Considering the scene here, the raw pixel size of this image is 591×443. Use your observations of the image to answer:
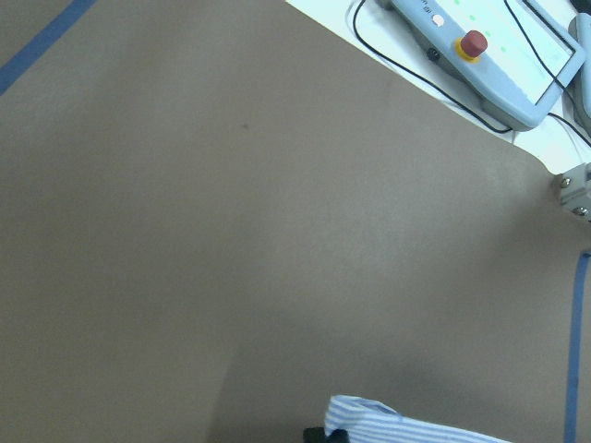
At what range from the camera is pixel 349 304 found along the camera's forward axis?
252mm

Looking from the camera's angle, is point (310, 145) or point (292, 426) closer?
point (292, 426)

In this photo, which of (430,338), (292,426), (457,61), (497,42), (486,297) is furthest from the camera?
(497,42)

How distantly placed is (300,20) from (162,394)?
0.877 feet

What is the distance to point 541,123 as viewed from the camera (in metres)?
0.564

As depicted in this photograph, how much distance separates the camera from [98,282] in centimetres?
20.7

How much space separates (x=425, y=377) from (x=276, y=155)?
0.161 m

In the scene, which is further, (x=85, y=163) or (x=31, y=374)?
(x=85, y=163)

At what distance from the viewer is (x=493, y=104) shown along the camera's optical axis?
19.86 inches

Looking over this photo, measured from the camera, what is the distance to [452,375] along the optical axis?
261mm

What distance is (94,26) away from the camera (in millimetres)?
255

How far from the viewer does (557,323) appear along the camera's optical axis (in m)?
0.306

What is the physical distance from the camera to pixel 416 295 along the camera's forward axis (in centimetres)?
27.1

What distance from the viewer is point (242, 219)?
246mm

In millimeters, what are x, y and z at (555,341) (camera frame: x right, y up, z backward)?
(181, -82, -299)

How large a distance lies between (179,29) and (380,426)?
0.255m

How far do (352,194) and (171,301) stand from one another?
0.132 metres

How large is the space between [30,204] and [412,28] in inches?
18.57

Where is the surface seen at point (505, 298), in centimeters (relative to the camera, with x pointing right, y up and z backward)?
(14.5, -5.1, -29.6)

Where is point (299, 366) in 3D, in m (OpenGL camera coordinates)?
(0.002, -0.076, -0.228)

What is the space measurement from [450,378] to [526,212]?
0.505 feet

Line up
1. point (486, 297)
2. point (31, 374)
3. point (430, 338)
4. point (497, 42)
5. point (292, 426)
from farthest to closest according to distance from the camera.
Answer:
point (497, 42) → point (486, 297) → point (430, 338) → point (292, 426) → point (31, 374)

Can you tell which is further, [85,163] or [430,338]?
[430,338]
